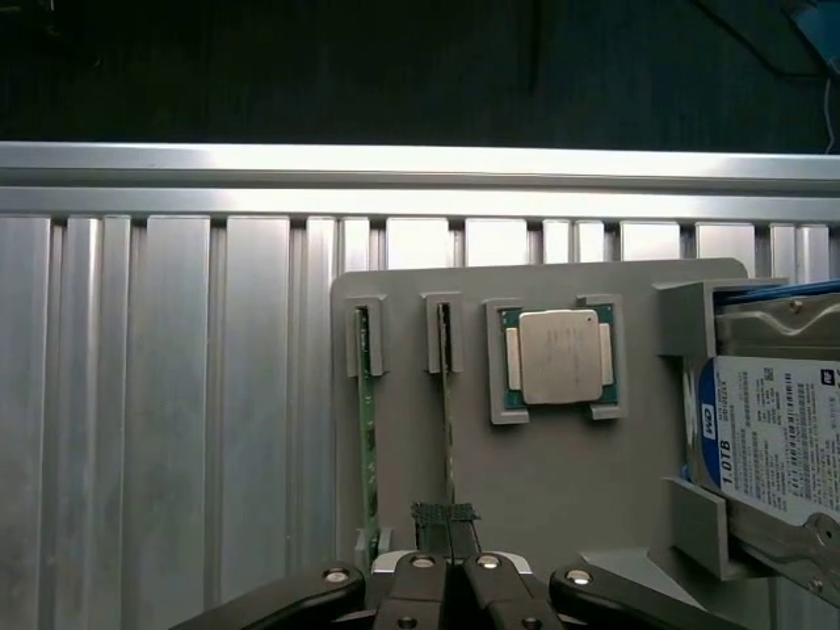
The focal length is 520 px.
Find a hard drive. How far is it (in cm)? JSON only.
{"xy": [763, 400], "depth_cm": 19.1}
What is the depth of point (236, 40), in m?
1.135
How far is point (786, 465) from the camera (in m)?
0.181
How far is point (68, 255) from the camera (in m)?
0.253
